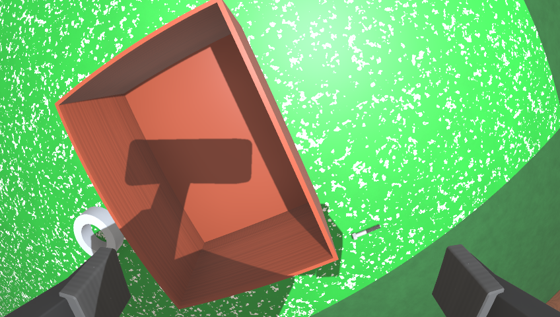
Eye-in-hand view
Out of pixel (549, 152) and pixel (219, 189), which one is the farther away? Answer in a sentence.
Answer: Between pixel (549, 152) and pixel (219, 189), the object deeper in the scene is pixel (549, 152).
Guess how far the bin at (198, 161) is from the lens. Give it in cm. Round it. Answer in a sentence.
Answer: From where the picture was taken, the bin at (198, 161) is about 23 centimetres away.
Which of the two, the bolt at (365, 232) or pixel (107, 139), is further from the camera? Answer in a sentence.
Answer: Out of the bolt at (365, 232) and pixel (107, 139), the one further from the camera is the bolt at (365, 232).
How far off is pixel (247, 203) from whoever took this picture? Give it in cm. Round it. Answer in a sentence.
Answer: Pixel (247, 203) sits 24 centimetres from the camera.
does the camera sit more than 230 centimetres from pixel (539, 190)
Answer: Nope.
How far away does pixel (403, 18) sit from the point where this was shot? Give it in cm. Round it. Answer in a sentence.
Answer: Looking through the camera, pixel (403, 18) is about 20 centimetres away.
Where along the depth axis is pixel (125, 112), counting from the camera? Give it in cm. Round it. Answer in a sentence.
Answer: The image puts pixel (125, 112) at a depth of 21 centimetres.
